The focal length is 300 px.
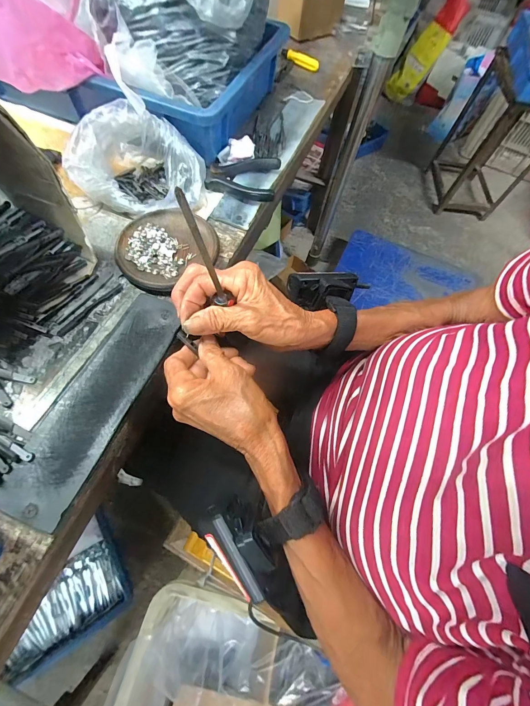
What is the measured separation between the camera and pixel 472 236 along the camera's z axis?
134.5 cm

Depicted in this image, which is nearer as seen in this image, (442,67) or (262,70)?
(262,70)

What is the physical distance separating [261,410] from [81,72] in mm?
457

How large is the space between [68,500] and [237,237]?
12.55 inches

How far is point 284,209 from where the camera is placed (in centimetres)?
120.0

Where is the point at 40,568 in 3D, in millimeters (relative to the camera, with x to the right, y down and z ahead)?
(-167, 160, 212)

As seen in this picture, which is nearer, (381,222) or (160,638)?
(160,638)

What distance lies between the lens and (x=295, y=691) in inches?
20.81

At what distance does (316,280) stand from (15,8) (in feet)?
1.285

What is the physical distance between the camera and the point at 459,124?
153.9 cm

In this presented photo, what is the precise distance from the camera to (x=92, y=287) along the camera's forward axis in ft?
1.037

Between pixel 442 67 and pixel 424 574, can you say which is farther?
pixel 442 67

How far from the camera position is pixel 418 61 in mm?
1671

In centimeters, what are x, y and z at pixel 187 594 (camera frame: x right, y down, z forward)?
(-11.7, 36.0, 43.4)

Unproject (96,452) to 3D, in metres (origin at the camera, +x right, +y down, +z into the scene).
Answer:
(-0.136, 0.080, 0.233)

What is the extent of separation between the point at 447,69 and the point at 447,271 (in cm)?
139.9

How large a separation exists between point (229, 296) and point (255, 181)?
0.810 feet

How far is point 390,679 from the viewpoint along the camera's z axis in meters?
0.187

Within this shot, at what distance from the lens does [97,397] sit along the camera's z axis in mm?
255

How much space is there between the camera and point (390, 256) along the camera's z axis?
1113 millimetres

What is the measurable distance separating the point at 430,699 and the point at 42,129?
0.720 m

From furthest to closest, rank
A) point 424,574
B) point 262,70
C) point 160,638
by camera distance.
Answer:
1. point 262,70
2. point 160,638
3. point 424,574

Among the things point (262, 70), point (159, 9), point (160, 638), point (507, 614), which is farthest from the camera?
point (262, 70)
